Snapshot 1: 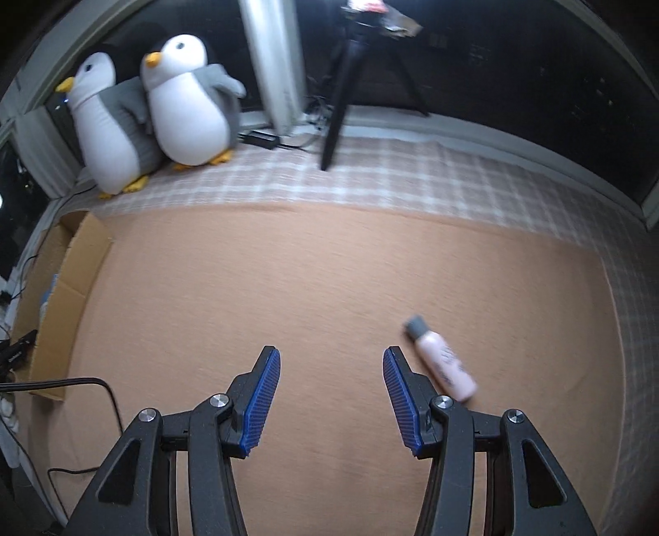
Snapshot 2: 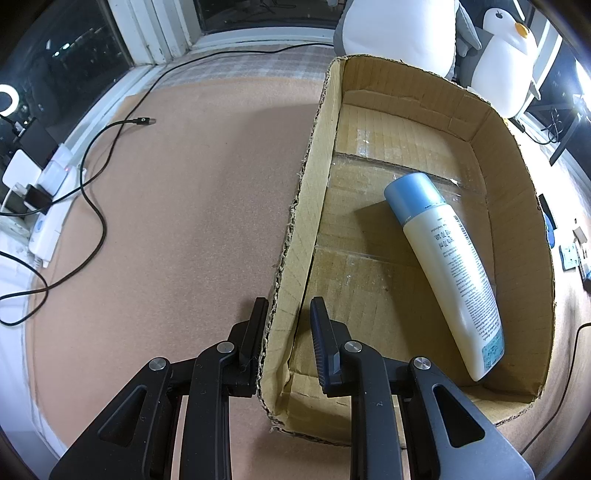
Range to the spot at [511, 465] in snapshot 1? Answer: about 1.7 in
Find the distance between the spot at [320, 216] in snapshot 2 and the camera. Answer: about 6.0 in
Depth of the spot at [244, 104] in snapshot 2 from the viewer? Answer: about 8.2 in
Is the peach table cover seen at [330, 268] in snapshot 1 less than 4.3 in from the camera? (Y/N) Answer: N
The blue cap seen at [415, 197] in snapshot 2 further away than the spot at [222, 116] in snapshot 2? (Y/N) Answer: N
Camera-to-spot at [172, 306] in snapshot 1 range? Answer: about 8.3 in
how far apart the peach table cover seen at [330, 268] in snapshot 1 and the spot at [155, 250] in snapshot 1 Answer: about 8.2 in
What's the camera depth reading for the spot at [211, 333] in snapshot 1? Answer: about 7.8 in
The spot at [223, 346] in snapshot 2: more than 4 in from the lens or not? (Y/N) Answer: N
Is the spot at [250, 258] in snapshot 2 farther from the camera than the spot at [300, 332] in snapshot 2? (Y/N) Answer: Y
